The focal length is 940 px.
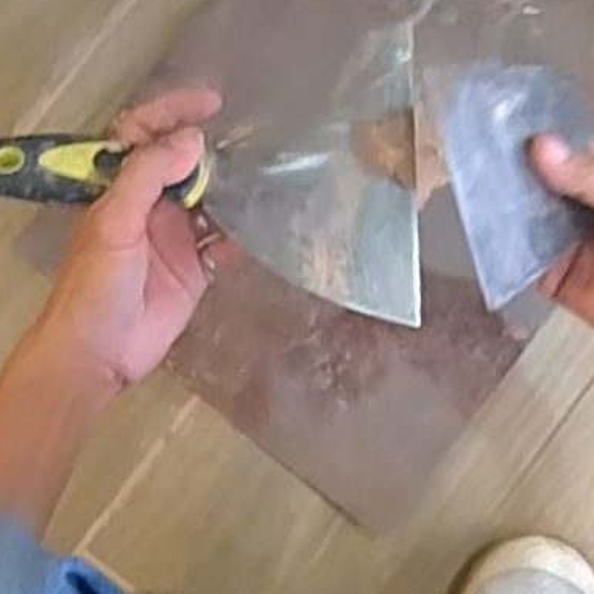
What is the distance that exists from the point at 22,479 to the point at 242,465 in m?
0.222

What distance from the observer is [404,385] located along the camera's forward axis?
2.030ft

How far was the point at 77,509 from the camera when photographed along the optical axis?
0.592 metres

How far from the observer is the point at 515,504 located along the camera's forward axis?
625 mm

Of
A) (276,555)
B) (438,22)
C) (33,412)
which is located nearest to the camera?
(33,412)

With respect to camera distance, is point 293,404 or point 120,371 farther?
point 293,404

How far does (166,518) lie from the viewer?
1.970ft

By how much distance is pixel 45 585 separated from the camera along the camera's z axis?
0.711ft

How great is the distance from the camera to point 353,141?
0.445 metres

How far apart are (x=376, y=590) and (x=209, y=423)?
0.152m

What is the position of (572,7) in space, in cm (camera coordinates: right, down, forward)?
(19.0, -20.0, 67.7)

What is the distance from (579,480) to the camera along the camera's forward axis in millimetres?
630

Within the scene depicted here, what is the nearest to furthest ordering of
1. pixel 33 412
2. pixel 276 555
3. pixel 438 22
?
1. pixel 33 412
2. pixel 276 555
3. pixel 438 22

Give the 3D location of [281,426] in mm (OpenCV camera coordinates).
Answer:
(-11, 85, 612)

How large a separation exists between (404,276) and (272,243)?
63 mm

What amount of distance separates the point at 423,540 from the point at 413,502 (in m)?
0.025

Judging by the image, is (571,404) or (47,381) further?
(571,404)

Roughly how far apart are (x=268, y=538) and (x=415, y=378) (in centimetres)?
14.2

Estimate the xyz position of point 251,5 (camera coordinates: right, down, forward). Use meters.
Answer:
(-0.032, -0.199, 0.654)

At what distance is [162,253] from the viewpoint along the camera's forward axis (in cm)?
46.4

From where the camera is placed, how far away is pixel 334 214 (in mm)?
445

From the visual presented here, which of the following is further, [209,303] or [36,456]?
[209,303]

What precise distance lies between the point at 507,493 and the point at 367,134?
29.6cm
